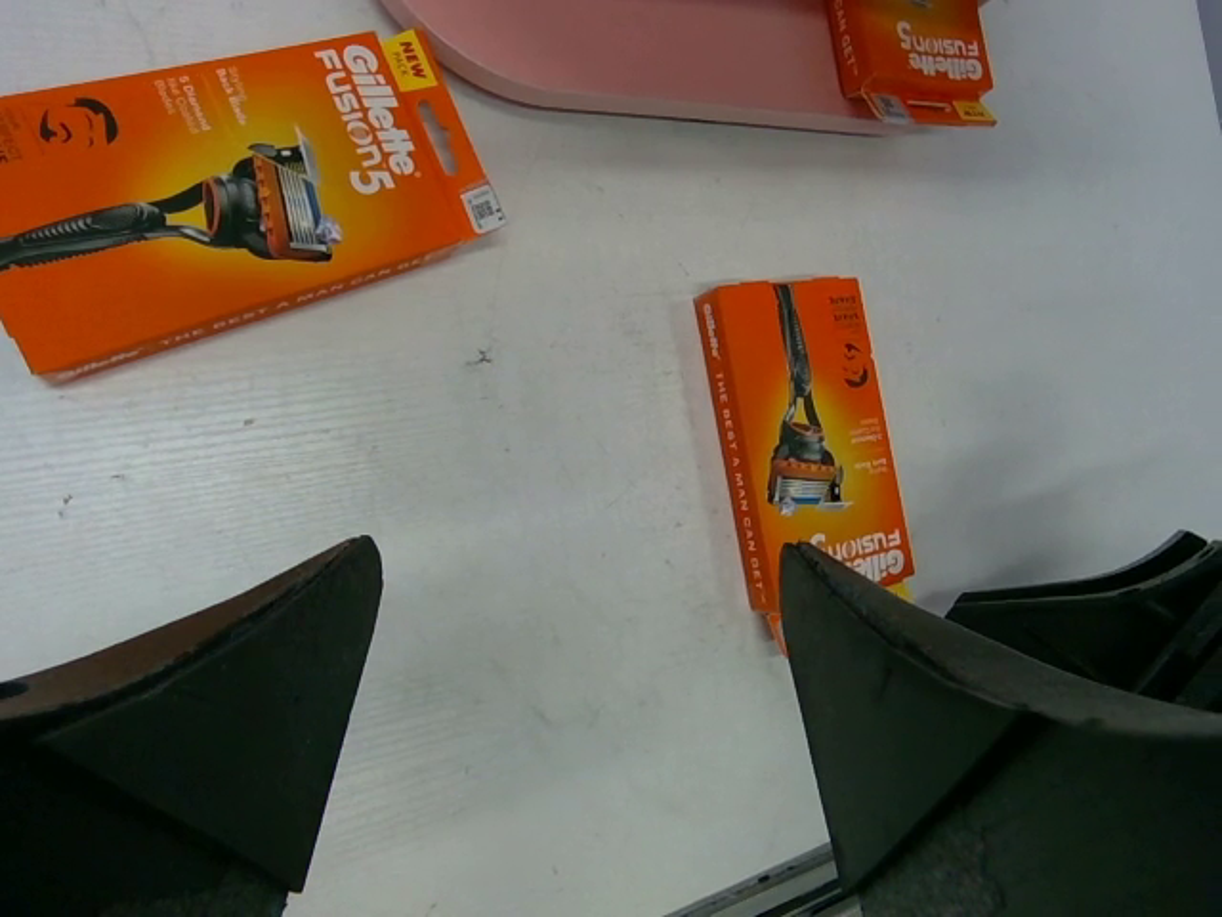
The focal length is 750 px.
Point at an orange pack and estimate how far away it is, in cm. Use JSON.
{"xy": [188, 201], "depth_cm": 29.7}
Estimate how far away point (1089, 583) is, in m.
0.40
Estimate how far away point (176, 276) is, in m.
0.29
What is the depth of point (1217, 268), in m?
0.63
